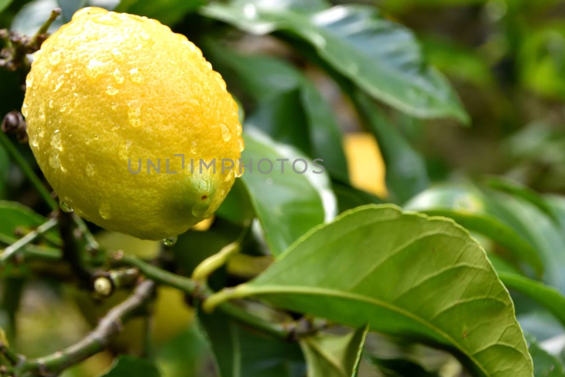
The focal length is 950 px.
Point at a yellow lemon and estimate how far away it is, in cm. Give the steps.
Position in the image: (132, 124)
Edges: (58, 30), (204, 218)
Span in the image = sqrt((204 - 58)^2 + (218 - 30)^2) = 238 px
True span ≈ 7.3 cm
Depth = focal length * true span / span in the image = 950 * 7.3 / 238 = 29.1 cm
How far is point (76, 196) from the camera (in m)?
0.294
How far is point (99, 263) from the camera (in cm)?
40.3
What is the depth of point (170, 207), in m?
0.290
